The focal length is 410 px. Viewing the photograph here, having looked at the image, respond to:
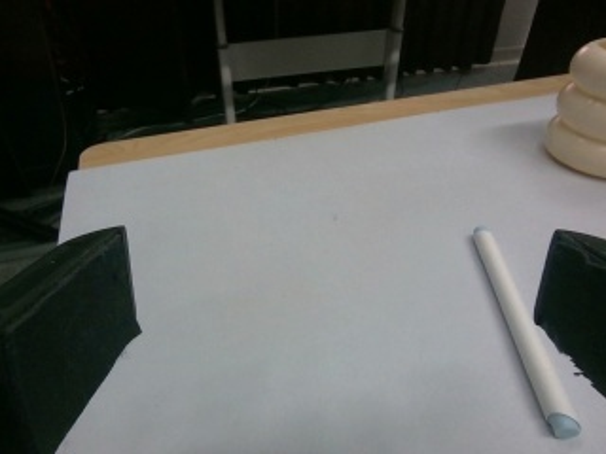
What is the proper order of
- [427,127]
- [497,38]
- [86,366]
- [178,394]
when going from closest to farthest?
[86,366] → [178,394] → [427,127] → [497,38]

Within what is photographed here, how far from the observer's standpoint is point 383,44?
1784 mm

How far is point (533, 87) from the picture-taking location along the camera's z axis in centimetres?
60.4

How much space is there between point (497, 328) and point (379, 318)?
0.219ft

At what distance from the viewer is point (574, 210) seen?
32.7 centimetres

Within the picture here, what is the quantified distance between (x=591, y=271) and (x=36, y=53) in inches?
55.51

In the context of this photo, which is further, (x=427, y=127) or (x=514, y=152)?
(x=427, y=127)

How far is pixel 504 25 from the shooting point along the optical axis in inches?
95.85

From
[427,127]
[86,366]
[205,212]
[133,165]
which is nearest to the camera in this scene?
[86,366]

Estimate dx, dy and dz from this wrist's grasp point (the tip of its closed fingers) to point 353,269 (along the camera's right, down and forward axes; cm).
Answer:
(2.6, 2.1, 16.0)

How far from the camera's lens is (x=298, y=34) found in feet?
6.222

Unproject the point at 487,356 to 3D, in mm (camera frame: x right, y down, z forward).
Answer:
(99, 70, 221)

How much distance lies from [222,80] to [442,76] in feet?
4.638

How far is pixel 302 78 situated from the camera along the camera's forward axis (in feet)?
6.964

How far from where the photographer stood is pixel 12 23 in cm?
107.6

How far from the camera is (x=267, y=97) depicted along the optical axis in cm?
209.6

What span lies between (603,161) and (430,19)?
7.197 ft

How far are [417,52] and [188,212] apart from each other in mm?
2339

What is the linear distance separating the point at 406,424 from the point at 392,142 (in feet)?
0.963

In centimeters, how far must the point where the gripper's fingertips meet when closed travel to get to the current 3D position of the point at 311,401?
11.7

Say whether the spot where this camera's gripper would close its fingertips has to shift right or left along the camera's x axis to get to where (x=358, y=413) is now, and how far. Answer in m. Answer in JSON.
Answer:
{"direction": "right", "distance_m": 0.019}

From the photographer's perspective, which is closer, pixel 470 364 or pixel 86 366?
pixel 86 366

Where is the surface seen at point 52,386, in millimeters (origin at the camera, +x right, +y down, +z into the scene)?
(-38, 24, 61)

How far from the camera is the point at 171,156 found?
396 millimetres

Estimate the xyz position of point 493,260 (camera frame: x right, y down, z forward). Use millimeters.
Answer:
(123, 21, 267)

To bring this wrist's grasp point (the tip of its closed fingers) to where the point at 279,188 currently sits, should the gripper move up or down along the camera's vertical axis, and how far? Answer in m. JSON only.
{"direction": "up", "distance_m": 0.041}

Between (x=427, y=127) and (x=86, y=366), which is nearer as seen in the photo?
(x=86, y=366)
